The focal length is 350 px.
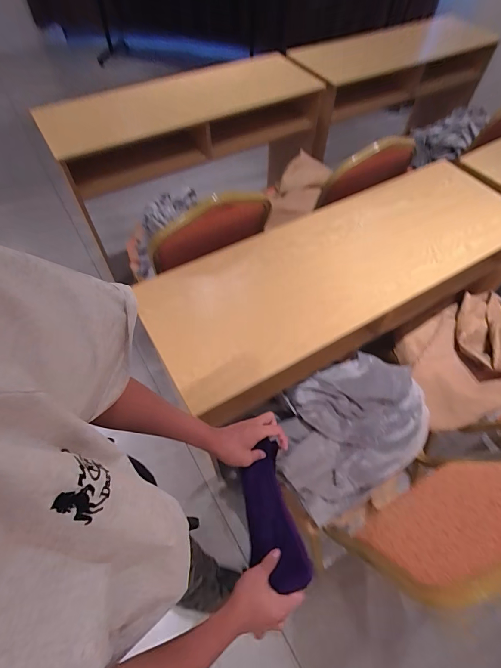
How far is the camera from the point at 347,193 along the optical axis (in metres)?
1.129

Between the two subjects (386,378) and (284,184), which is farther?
(284,184)

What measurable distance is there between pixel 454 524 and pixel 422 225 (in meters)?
0.803

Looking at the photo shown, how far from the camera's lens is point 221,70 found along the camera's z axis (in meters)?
1.597

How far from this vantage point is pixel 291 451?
95.4 cm

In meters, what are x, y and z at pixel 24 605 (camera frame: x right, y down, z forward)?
(-0.168, 0.202, 0.257)

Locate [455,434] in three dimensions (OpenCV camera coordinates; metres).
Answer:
(0.861, 0.424, 1.451)

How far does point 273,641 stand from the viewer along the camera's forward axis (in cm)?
111.1

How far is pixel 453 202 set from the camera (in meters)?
1.072

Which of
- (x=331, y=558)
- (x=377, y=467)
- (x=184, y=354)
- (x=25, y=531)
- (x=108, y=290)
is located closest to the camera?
(x=25, y=531)

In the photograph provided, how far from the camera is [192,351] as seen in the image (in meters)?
0.824

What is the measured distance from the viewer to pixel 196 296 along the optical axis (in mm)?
924

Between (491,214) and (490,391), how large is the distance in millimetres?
544

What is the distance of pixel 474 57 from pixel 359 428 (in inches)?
75.09

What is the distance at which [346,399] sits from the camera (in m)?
0.944

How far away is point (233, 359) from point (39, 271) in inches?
20.79

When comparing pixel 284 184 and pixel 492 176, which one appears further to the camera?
pixel 284 184

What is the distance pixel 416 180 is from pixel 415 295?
18.48 inches

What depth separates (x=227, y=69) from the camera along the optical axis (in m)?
1.589

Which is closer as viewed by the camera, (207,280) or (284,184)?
(207,280)

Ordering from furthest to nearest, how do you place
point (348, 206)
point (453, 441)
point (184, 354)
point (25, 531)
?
point (453, 441), point (348, 206), point (184, 354), point (25, 531)

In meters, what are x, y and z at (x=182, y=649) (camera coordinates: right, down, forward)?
(-0.080, 0.371, 0.406)

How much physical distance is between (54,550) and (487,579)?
0.579 m
